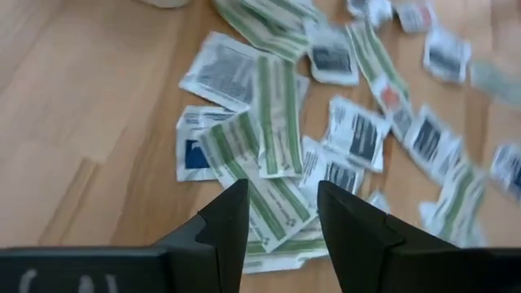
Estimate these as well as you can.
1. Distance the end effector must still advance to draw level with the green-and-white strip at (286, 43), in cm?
The fingertips would draw level with the green-and-white strip at (286, 43) after a forward move of 12 cm.
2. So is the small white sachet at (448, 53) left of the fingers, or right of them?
Relative to the end effector, the small white sachet at (448, 53) falls on the right.
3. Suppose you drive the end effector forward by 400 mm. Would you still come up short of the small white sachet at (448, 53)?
no
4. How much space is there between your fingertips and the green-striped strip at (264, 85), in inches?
The gap between the jaw tips and the green-striped strip at (264, 85) is about 4 in.
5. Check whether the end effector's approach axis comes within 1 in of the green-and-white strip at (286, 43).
no
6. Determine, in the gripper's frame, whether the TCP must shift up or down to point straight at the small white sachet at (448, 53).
For pointing at the small white sachet at (448, 53), the required vertical shift in the gripper's frame is up.
